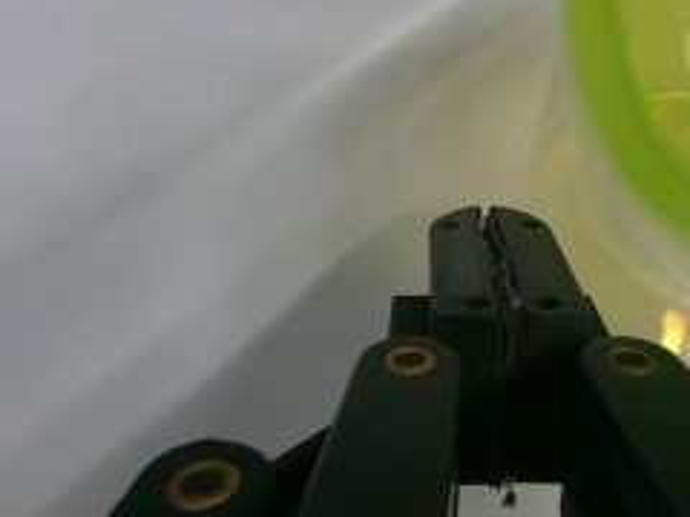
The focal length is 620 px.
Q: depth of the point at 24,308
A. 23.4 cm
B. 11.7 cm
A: B. 11.7 cm
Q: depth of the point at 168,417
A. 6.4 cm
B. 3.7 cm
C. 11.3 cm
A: C. 11.3 cm
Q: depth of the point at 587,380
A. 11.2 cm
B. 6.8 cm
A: B. 6.8 cm
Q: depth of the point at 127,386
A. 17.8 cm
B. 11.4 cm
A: B. 11.4 cm
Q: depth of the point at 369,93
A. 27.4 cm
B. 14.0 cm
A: B. 14.0 cm
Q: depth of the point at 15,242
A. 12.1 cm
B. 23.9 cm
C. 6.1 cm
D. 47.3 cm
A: A. 12.1 cm
